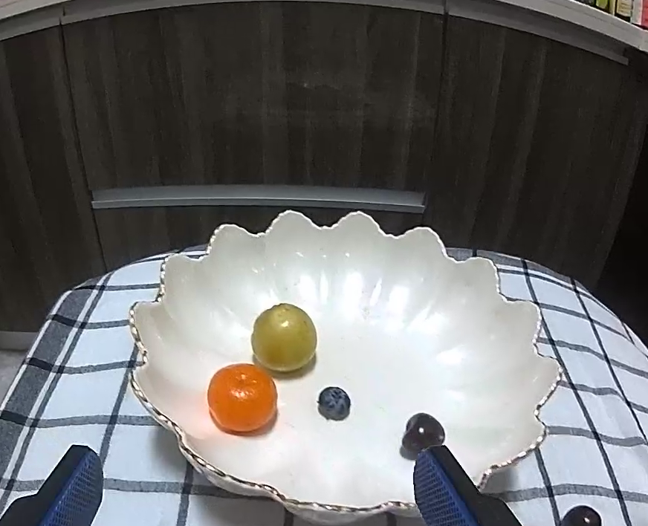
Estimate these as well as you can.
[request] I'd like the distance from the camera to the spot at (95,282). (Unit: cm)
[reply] From the viewpoint of this photo, the spot at (95,282) is 41.2 cm away.
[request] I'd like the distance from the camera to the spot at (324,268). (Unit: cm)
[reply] From the viewpoint of this photo, the spot at (324,268) is 40.4 cm away.
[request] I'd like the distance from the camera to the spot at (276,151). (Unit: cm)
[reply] From the viewpoint of this photo, the spot at (276,151) is 72.0 cm away.
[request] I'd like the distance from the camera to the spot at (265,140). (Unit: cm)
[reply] From the viewpoint of this photo, the spot at (265,140) is 71.0 cm away.
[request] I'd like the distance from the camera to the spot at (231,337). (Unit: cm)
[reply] From the viewpoint of this photo, the spot at (231,337) is 34.5 cm away.
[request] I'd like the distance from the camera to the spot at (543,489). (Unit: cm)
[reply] From the viewpoint of this photo, the spot at (543,489) is 25.5 cm away.
